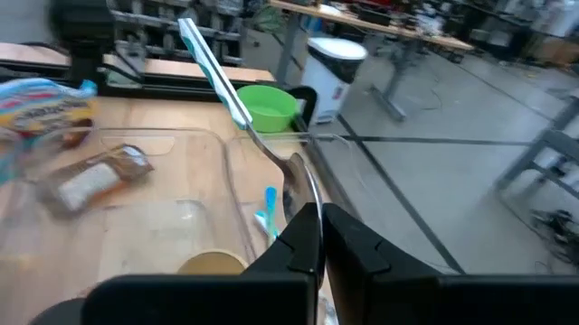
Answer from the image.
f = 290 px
Given the gripper's current pointing direction, how far ahead of the fingertips is the brown spice packet located at 83,181 in millimetres? Leave out the unit.

220

Relative to the gripper, how far over to the left or right is the brown spice packet located at 83,181 in millimetres? Leave out the unit. Count right as positive.

-259

